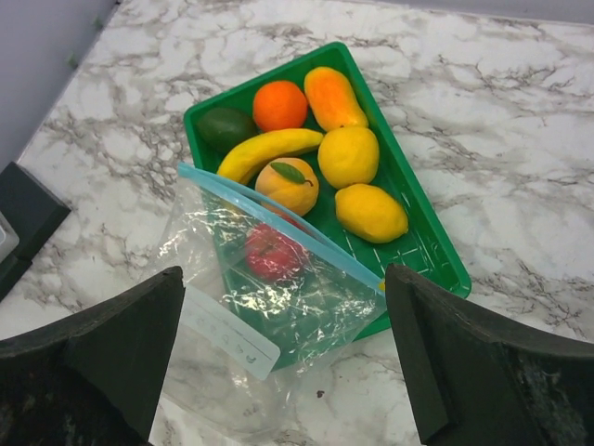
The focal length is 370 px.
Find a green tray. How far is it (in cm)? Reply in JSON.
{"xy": [425, 250], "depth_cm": 43.1}
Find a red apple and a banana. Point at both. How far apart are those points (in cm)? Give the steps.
Red apple: pixel (275, 257), depth ≈ 36.0 cm
Banana: pixel (251, 155), depth ≈ 45.6 cm
Gap across the image ≈ 12.5 cm
Depth gap = 45.6 - 36.0 = 9.6 cm
Total distance = √(gap across the image² + depth gap²) = √(12.5² + 9.6²) = 15.8 cm
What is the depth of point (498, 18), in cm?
51.9
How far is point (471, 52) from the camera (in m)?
0.51
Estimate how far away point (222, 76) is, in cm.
60.4
